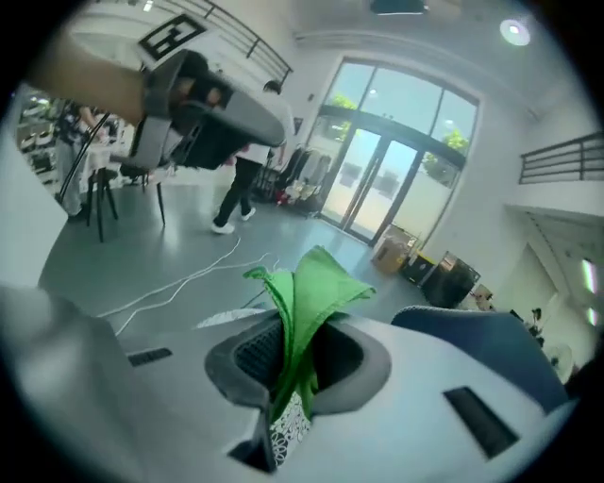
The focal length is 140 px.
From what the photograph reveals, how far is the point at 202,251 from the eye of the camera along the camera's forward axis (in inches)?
42.92

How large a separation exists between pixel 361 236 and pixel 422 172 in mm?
1897

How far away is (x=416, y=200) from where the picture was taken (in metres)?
2.39

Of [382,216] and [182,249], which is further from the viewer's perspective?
[382,216]

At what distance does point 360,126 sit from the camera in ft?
8.19

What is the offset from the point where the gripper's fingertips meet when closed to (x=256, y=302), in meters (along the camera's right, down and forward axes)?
(-0.290, 0.374, 0.788)

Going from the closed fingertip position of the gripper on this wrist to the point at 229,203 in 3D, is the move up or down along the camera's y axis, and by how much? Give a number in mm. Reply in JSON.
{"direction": "up", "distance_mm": 443}

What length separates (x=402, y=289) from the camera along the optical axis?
184.7cm

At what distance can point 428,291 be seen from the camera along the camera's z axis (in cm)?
183.0

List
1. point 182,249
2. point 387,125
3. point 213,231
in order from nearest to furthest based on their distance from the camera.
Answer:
point 182,249, point 213,231, point 387,125

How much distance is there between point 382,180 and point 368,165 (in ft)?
1.46

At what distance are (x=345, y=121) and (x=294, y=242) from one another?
3.02 m

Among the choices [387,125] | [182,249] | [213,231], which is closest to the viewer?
[182,249]

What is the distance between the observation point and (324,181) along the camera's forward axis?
292.7 cm

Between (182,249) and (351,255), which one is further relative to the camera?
(351,255)

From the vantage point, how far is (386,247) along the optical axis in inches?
84.90

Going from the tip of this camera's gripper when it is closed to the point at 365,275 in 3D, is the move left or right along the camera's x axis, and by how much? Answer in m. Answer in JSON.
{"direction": "right", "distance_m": 0.901}

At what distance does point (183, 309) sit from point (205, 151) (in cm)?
91.3

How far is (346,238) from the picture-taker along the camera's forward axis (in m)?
2.90

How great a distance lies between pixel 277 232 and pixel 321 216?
1756 mm

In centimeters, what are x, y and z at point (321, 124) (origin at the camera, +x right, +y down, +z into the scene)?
(50.5, -274.8, 287.0)

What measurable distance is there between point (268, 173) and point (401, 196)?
3009 millimetres

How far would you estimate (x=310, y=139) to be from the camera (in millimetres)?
3070

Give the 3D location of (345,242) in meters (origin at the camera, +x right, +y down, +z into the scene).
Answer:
(0.866, 0.070, 2.637)

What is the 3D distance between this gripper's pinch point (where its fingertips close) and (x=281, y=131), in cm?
16.4

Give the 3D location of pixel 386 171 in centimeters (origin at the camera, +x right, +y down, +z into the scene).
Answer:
(180.9, -143.1, 256.5)
